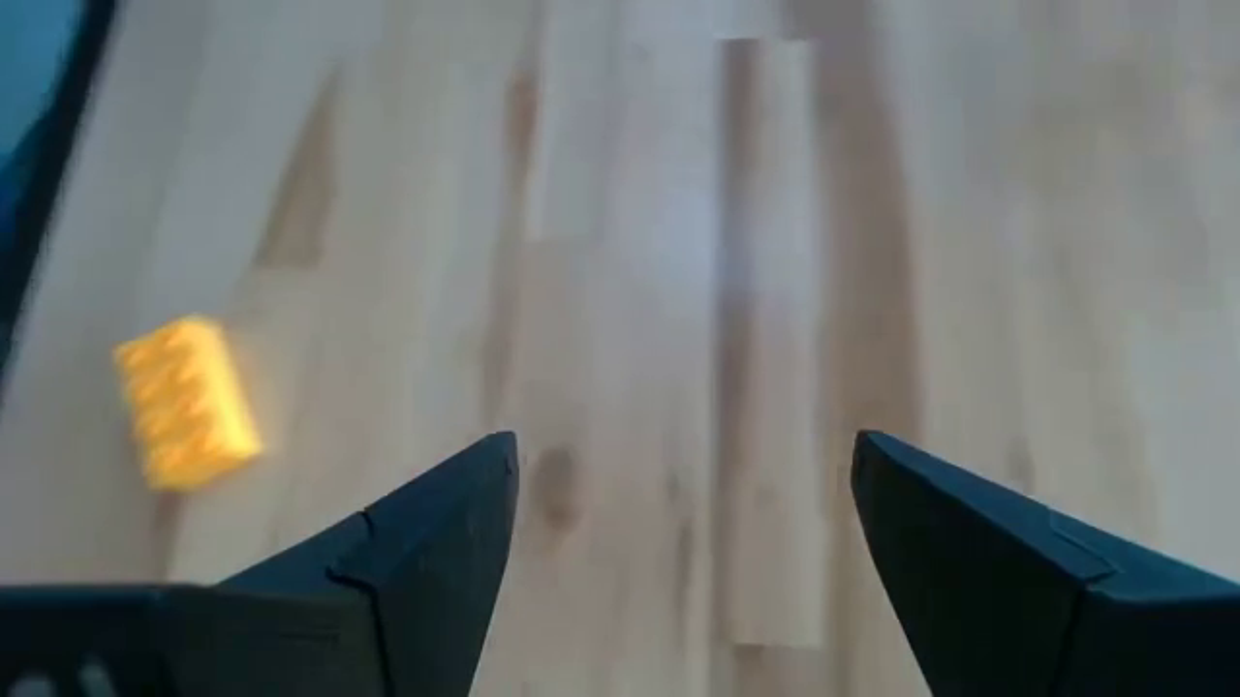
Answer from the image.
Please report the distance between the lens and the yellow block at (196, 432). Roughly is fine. 25 centimetres
